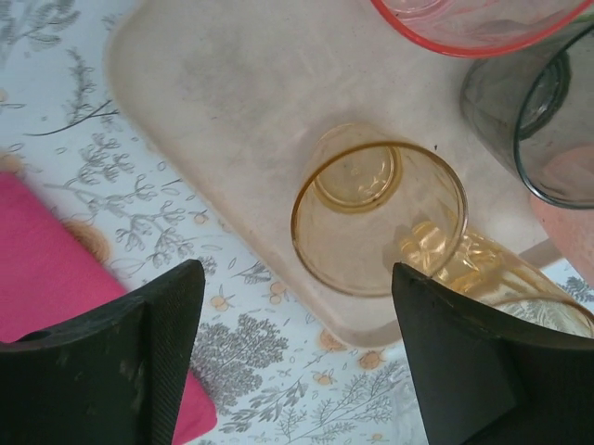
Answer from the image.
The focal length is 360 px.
**Question:** Must the jaws be moved left so they line up with the tray at (x=233, y=83)?
1. No
2. Yes
**Answer:** 2

**Question:** How far does the hand have to reach forward to get level with the tray at (x=233, y=83)?
1. 10.5cm
2. 5.6cm
**Answer:** 1

